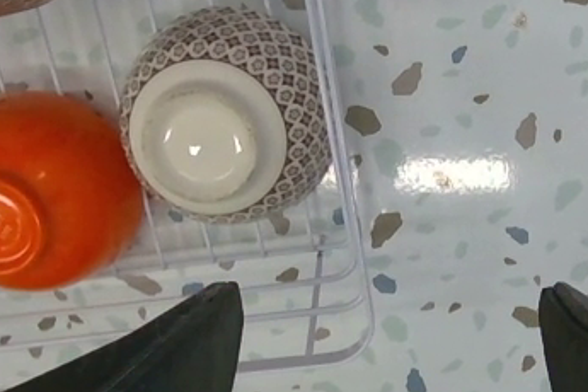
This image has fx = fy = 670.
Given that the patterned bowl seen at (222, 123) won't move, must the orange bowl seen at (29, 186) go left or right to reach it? right
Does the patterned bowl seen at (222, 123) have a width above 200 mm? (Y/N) N
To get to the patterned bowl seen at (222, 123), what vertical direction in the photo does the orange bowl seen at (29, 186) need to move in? up
